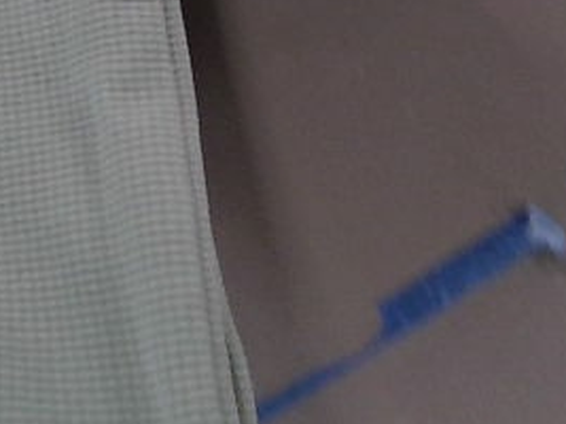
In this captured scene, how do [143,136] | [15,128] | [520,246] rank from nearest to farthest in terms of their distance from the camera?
[143,136]
[15,128]
[520,246]

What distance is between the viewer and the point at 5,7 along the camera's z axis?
0.728ft

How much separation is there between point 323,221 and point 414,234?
22 mm

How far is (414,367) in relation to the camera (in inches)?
10.01

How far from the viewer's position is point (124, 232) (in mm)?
192

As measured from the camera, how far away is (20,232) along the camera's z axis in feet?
0.708

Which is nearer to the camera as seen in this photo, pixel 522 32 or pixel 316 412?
pixel 522 32

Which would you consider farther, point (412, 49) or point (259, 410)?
point (259, 410)

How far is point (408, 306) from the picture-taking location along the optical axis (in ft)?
0.819

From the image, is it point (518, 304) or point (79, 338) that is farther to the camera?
point (518, 304)

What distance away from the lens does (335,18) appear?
0.230 metres

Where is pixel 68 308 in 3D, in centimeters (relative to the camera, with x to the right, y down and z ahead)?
(-4.6, 2.1, 20.8)

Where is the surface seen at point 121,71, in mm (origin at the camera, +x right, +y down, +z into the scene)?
(-34, -30, 206)

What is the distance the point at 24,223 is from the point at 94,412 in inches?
1.84

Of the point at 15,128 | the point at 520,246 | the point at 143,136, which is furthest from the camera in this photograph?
the point at 520,246

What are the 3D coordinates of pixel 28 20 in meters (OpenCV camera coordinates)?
(-0.059, -0.045, 0.221)

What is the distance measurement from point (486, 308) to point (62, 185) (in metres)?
0.107

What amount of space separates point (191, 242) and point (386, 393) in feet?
0.300

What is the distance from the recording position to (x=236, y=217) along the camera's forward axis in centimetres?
24.5

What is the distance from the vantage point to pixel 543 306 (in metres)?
0.248

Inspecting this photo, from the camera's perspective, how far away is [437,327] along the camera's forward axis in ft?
0.823

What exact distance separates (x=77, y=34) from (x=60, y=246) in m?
0.048
